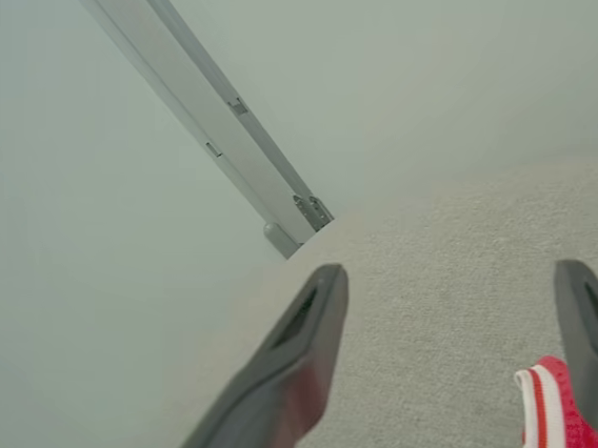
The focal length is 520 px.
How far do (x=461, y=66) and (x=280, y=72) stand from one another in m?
0.388

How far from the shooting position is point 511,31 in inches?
26.46

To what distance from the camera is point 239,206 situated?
3.916 feet

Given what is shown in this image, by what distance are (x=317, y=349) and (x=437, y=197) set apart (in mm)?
435

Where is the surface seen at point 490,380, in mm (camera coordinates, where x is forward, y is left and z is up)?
(265, -102, -85)

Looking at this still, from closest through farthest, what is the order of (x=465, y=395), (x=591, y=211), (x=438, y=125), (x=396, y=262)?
(x=465, y=395) < (x=591, y=211) < (x=396, y=262) < (x=438, y=125)

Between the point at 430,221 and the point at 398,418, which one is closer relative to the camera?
the point at 398,418

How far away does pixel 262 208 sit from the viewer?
4.006 feet

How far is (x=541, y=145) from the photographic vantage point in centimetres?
75.6

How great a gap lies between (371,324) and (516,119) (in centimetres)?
52.4

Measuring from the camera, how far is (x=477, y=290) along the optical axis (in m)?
0.332

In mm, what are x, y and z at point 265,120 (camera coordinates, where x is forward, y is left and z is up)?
(1200, 67, 228)

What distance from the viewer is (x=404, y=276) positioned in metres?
0.411

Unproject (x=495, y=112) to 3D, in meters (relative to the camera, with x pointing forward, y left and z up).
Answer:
(0.778, -0.305, 0.179)

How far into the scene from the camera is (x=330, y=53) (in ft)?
3.077

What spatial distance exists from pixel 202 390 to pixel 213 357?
0.056 meters

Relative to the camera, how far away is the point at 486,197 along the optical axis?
0.432m

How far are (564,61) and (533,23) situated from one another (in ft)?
0.219

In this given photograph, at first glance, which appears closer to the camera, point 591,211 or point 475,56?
point 591,211

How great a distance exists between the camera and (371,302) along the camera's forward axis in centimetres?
41.4

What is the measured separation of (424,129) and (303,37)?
0.879 feet

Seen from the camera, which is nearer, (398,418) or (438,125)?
(398,418)

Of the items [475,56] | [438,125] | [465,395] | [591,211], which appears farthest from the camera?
[438,125]
